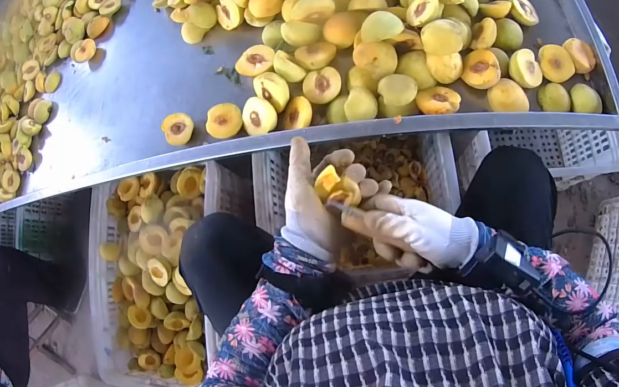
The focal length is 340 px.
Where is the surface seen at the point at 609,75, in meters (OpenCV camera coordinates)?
(0.460, -0.205, 0.356)

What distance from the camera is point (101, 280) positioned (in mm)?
707

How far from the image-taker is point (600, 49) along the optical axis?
363mm

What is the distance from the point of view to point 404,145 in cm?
81.1

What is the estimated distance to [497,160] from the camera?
0.459 meters

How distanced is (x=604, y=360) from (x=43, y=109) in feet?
3.674

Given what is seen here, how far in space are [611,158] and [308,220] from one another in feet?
2.145

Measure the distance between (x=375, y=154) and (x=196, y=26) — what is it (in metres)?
0.473

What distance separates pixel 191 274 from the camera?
0.455 meters

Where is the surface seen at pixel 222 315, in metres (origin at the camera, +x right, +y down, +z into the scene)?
(-0.130, 0.175, 0.468)

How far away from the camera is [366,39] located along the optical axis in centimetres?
42.9

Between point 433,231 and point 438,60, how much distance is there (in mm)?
247

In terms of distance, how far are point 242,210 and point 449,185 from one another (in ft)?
1.498

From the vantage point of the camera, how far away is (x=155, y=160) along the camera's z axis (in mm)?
489

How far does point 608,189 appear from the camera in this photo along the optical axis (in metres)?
0.684

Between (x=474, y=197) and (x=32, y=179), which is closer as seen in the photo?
(x=474, y=197)

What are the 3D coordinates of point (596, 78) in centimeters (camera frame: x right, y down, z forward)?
(46.6, -21.0, 39.4)

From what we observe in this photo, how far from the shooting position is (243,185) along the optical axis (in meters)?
0.773

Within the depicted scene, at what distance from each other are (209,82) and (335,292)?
39.7 centimetres
